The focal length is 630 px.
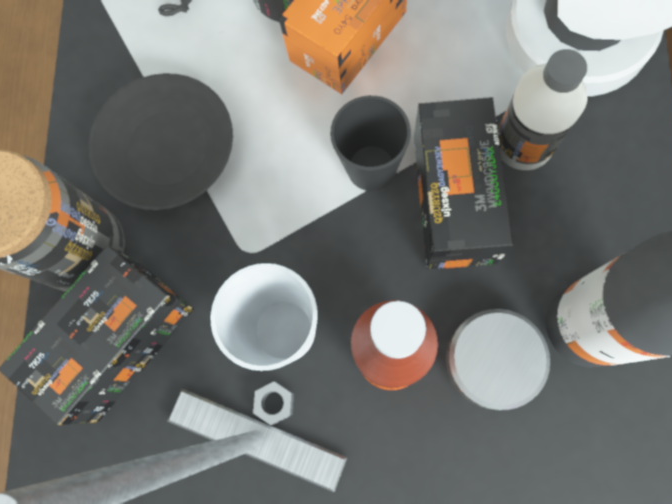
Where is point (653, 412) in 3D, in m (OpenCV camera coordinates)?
(0.278, 0.140, 0.546)

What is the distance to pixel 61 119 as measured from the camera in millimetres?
649

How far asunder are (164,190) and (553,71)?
0.37m

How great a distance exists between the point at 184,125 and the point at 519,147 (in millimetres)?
325

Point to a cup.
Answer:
[370, 140]

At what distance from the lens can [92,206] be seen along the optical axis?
0.55 metres

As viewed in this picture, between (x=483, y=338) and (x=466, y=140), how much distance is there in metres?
0.17

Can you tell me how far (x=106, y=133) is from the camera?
623 mm

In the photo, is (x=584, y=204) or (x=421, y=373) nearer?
(x=421, y=373)

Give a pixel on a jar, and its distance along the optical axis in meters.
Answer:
[24,218], 0.464 meters

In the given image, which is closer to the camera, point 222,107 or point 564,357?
point 564,357

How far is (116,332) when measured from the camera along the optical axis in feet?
1.69

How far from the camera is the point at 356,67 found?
24.48 inches

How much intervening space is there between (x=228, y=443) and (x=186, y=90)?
360mm

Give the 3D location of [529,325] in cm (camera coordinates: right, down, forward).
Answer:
(16.5, 6.3, 53.6)

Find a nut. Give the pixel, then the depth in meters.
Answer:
[261,400], 0.556 meters

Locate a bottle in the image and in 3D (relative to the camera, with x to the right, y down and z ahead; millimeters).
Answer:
(395, 341), at (33, 49, 347)

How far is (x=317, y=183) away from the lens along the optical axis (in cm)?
61.4

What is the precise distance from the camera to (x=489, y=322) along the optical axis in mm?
539

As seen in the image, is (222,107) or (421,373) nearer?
(421,373)

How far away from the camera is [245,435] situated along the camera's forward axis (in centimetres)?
49.4
